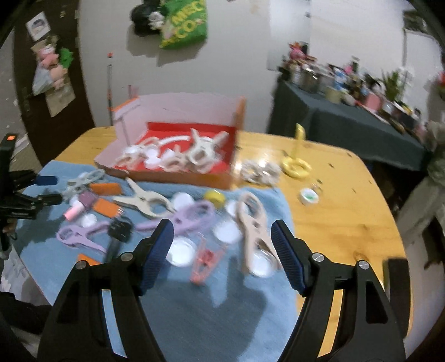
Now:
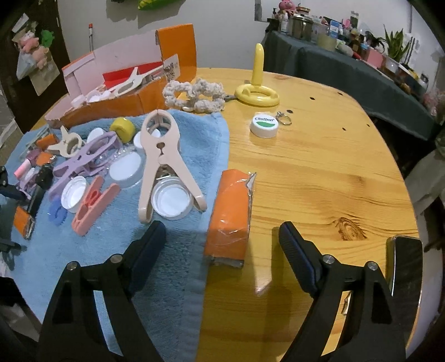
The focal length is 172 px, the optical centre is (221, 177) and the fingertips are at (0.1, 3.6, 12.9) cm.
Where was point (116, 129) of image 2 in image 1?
[212, 201]
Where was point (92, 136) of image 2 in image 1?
[181, 200]
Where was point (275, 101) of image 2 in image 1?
[310, 174]
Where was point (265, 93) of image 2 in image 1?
[301, 166]
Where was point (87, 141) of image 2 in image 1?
[175, 204]
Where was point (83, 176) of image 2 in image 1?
[184, 236]
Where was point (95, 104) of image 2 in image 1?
[183, 174]
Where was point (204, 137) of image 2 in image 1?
[277, 211]
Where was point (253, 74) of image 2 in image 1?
[295, 151]
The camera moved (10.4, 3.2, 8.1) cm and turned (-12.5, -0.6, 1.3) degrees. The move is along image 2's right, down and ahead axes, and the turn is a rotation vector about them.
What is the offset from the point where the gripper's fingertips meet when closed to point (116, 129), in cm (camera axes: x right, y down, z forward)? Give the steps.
Match in image 1: (212, 201)
Lens distortion: too large to triangulate
Depth ~ 15.5 cm
Right of the camera ~ -11.3 cm
Down from the camera ~ -5.1 cm
Offset = (right, down, depth) - fingertips = (-11.3, -5.1, 15.5) - (0.1, 3.6, 12.9) = (-11.4, -8.7, 2.6) cm
Between the fingers? no
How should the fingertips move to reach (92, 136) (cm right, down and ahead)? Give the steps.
Match in image 1: (181, 200)
Lens distortion: too large to triangulate
Depth ~ 16.5 cm
Right of the camera ~ -16.0 cm
Down from the camera ~ -5.2 cm
Offset = (right, down, depth) - fingertips = (-16.0, -5.2, 16.5) - (0.1, 3.6, 12.9) = (-16.1, -8.8, 3.6) cm
Between the fingers? no
